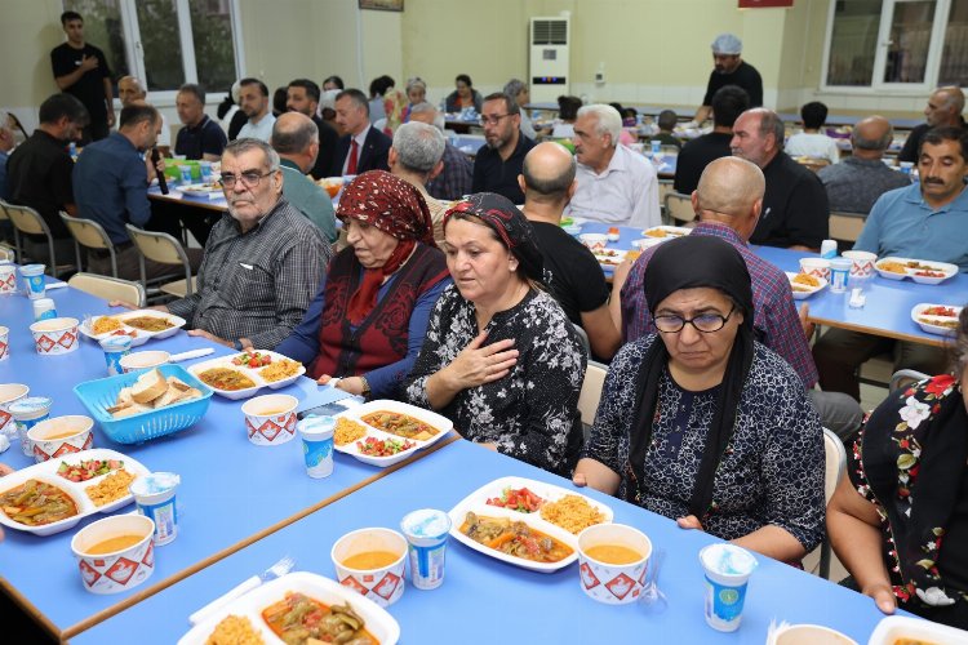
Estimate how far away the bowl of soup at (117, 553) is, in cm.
143.7
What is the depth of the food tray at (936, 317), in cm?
283.4
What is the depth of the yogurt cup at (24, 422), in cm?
196.7
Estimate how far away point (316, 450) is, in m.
1.809
